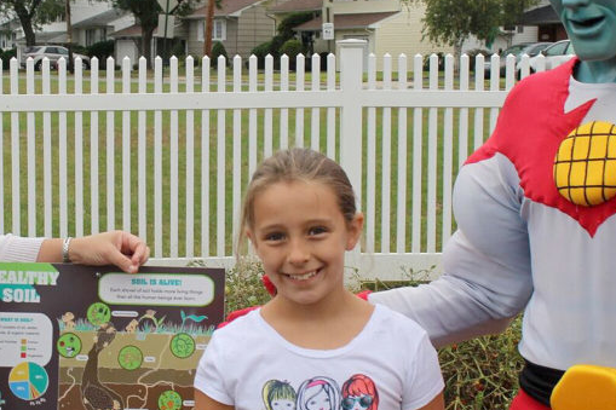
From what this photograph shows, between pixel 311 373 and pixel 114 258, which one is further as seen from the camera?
pixel 114 258

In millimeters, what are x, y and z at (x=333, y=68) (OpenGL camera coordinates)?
(180, 988, -8226)

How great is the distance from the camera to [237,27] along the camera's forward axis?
63.4 metres

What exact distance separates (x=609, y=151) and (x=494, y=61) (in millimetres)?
6185

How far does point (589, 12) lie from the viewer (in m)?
2.21

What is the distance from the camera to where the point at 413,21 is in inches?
2275

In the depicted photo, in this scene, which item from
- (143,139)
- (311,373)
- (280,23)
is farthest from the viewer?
(280,23)

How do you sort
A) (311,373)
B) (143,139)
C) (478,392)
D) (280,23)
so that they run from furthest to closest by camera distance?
(280,23) → (143,139) → (478,392) → (311,373)

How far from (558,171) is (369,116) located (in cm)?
588

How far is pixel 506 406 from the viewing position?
539 cm

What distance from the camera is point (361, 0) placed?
196ft

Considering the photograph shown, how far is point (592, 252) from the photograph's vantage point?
7.16ft

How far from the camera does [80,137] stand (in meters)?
7.66

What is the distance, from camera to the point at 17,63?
789 cm

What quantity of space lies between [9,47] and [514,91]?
7624 centimetres

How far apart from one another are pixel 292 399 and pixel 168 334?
87 centimetres

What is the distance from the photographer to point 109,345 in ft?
9.52

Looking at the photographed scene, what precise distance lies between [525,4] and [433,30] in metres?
4.12

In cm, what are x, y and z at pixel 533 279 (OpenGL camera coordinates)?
(48, -16, -245)

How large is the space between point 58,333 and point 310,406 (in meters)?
1.02

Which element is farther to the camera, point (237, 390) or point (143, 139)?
point (143, 139)

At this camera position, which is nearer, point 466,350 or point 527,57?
point 466,350

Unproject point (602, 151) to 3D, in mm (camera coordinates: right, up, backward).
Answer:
(545, 99, -2157)
